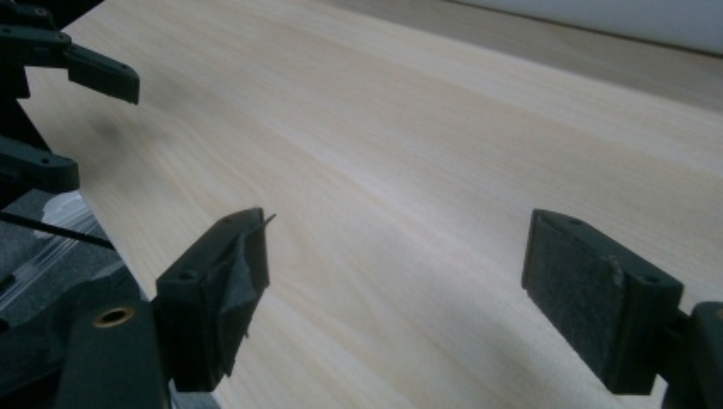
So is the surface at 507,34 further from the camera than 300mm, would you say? No.
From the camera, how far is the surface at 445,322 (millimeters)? Roughly 143mm from the viewpoint.
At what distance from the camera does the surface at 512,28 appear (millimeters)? About 217mm from the camera.
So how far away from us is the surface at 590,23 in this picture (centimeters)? It's about 19.2cm away.
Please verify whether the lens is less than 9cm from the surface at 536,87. No.
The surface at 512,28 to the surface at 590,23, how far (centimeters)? Best guess: 4.1cm.
